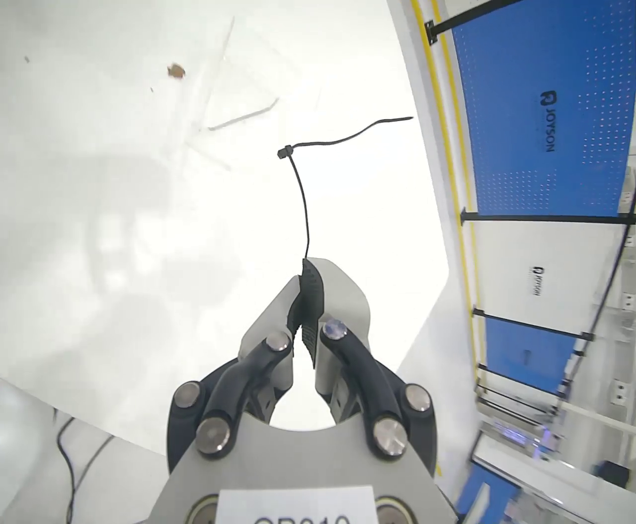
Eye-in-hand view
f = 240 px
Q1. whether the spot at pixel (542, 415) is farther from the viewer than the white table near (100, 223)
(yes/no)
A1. yes

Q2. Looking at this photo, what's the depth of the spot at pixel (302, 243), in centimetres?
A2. 29.9 centimetres

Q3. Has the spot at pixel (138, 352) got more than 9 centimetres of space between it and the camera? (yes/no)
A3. yes

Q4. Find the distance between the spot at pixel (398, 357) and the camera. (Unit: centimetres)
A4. 50.0 centimetres

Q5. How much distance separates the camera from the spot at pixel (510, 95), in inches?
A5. 58.5 inches

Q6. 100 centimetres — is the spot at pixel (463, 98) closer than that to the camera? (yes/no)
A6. no

